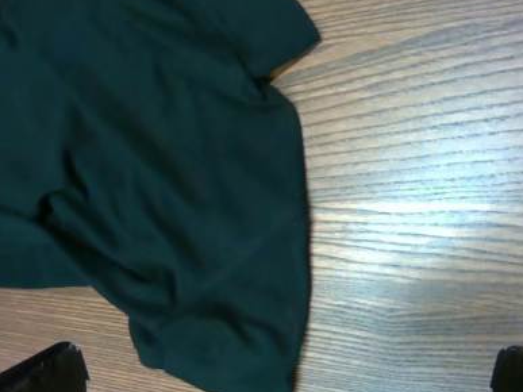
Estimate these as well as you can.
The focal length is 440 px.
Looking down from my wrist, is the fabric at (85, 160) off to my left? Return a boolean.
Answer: True
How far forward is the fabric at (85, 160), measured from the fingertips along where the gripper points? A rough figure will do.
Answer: 30 centimetres ahead.
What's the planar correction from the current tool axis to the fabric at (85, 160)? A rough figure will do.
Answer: You'd move 18 centimetres left and 5 centimetres down.
